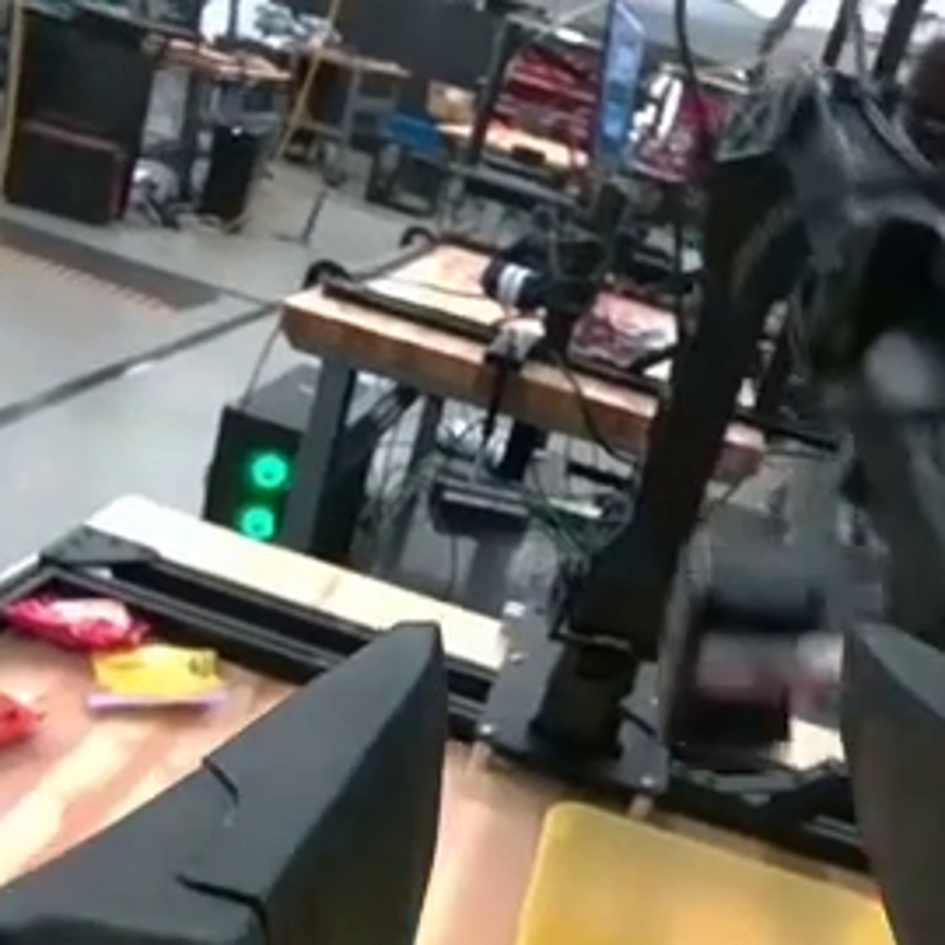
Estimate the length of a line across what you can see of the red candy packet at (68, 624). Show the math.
True span: about 7.7 cm
Edges: (12, 624), (141, 624)
Apparent span = 141 - 12 = 129 px
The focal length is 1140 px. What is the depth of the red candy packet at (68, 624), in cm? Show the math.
Depth = focal length * true span / apparent span = 1140 * 7.7 / 129 = 68.0 cm
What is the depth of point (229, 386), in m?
4.08
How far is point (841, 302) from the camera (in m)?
0.35
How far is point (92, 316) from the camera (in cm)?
437.3
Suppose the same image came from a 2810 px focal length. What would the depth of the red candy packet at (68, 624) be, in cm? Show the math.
Depth = focal length * true span / apparent span = 2810 * 7.7 / 129 = 167.7 cm
